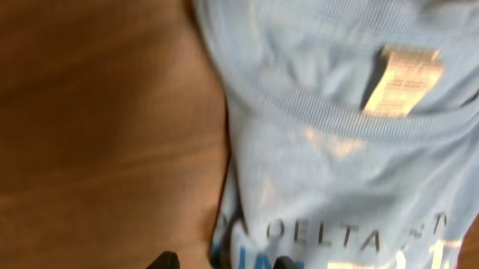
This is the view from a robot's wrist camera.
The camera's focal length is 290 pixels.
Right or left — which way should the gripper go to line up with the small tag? Right.
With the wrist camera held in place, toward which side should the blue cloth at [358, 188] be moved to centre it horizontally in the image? Left.
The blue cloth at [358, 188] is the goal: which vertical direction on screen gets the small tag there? Down.
